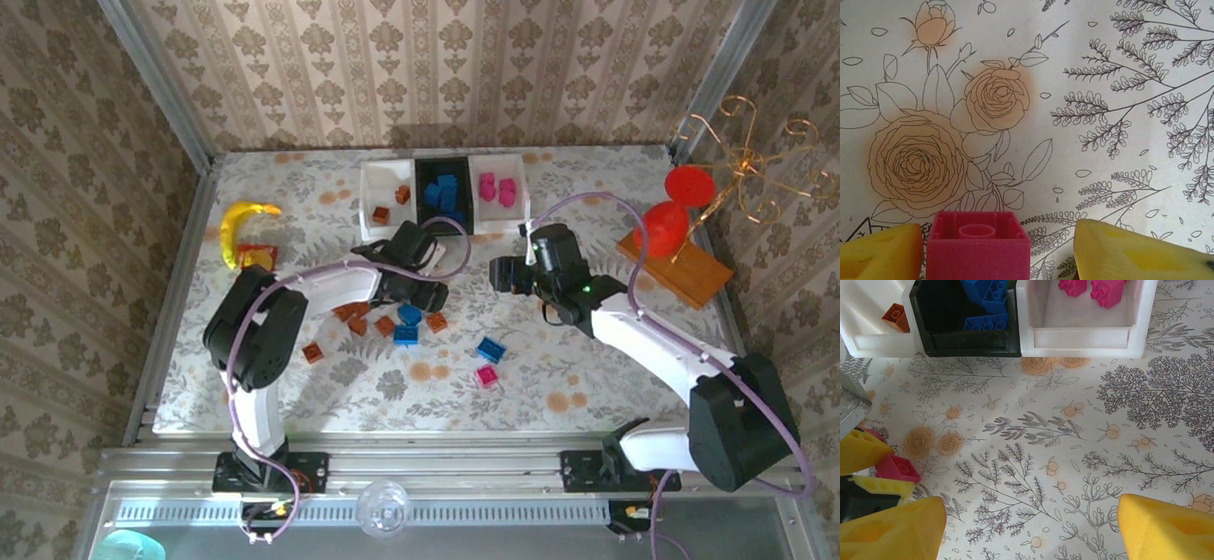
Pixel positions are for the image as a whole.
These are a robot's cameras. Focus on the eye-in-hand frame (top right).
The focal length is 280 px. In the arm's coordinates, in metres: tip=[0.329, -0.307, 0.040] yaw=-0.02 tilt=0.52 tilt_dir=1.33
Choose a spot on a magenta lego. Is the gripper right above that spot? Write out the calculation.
Magenta lego: at (979, 262)
Where the gripper would land: (998, 235)
Offset right in the picture ≈ -0.007 m
Offset up in the picture ≈ -0.003 m
Picture right, in the arm's axes = (cos(yaw), sin(yaw)) = (cos(-0.02), sin(-0.02)) = (1.000, -0.020)
Picture up, in the arm's axes = (-sin(yaw), cos(yaw)) = (0.020, 1.000)
Move = offset right × picture right + offset up × picture up = -0.007 × (1.000, -0.020) + (-0.003) × (0.020, 1.000) = (-0.007, -0.003) m
New position = tip + move = (0.329, -0.307) + (-0.007, -0.003) = (0.322, -0.310) m
Length of the move = √((-0.007)² + (-0.003)²) = 0.008 m
Lined up (within 0.02 m)? 0.008 < 0.02, so yes
